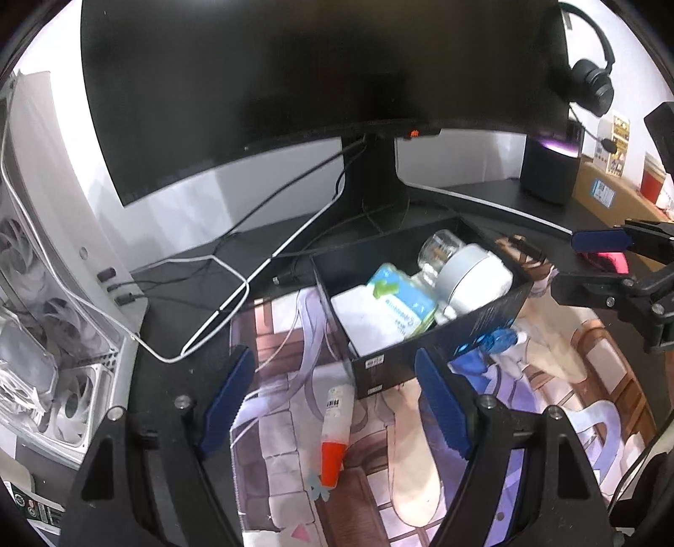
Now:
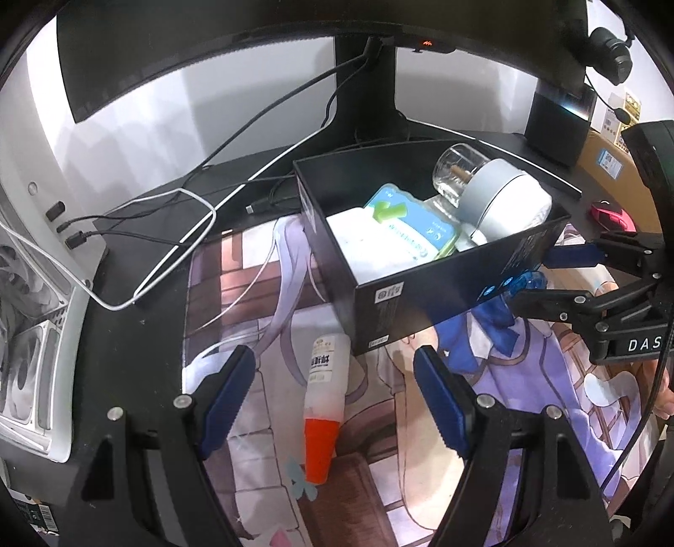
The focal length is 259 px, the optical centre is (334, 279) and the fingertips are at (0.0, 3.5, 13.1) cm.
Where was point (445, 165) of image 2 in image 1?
[428, 249]
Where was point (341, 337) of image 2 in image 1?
[348, 386]
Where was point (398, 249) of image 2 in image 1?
[390, 321]
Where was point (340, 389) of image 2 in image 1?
[347, 422]
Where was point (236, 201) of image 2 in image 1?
[264, 274]
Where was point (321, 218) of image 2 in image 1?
[327, 301]
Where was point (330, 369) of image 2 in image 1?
[339, 409]
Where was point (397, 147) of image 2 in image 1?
[392, 235]
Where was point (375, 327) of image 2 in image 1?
[370, 381]
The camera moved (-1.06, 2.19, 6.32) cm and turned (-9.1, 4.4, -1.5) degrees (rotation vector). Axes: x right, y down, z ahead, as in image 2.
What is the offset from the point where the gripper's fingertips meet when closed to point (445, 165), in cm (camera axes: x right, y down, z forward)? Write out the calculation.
Match in image 1: (428, 249)
Lens distortion: too large to triangulate
Depth by eye ≈ 15.7 cm
Right of the camera ≈ 7.7 cm
Down from the camera ≈ -8.0 cm
From the fingertips = (right, down, depth) - fingertips = (7.7, -8.0, 15.7) - (0.0, 3.5, 13.1) = (7.7, -11.5, 2.6) cm
Between the fingers? no
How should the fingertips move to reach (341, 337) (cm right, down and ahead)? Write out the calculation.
Match in image 1: (348, 386)
Lens distortion: small
Corrected for the turn = (348, 386) rotated by (9.1, -4.4, 1.5) degrees = (326, 340)
Disparity in x = 326 - 341 = -15 px
Pixels from centre = 326 - 334 = -8 px
Depth = (focal length · move right - pixels from centre · move ahead) / disparity = (259 · (-1.06) - (-8) · 6.32) / (-15) = (-274.54 - (-50.56)) / (-15) = -223.98 / (-15) = 14.9 cm
Right of the camera = (x - centre x) · depth / focal length = (341 - 334) · 14.9 / 259 = 0.4 cm
Down from the camera = (y - centre y) · depth / focal length = (337 - 279) · 14.9 / 259 = 3.3 cm
From the fingertips = (right, down, depth) - fingertips = (0.4, 3.3, 14.9) - (0.0, 3.5, 13.1) = (0.4, -0.2, 1.8) cm
Between the fingers? no
